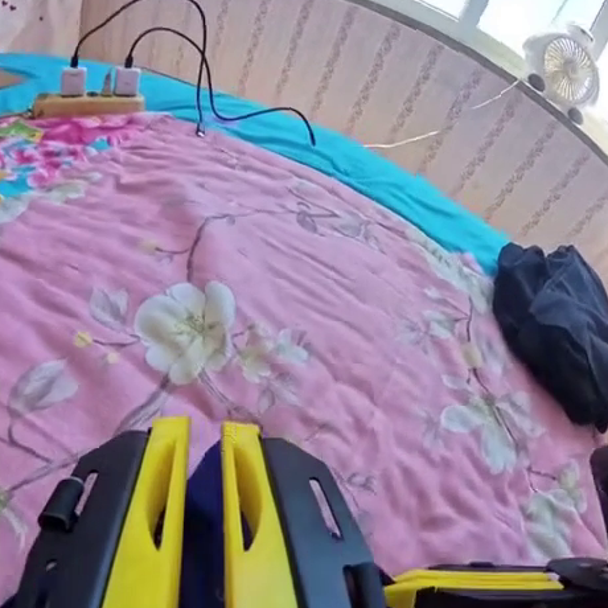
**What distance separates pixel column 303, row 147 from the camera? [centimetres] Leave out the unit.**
63.3

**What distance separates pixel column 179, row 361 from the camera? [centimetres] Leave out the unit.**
25.2

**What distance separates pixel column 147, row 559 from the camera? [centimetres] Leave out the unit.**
5.7

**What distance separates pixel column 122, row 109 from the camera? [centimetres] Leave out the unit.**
55.8

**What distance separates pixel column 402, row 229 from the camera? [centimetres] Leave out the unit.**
55.7

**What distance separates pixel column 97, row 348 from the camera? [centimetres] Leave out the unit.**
23.2

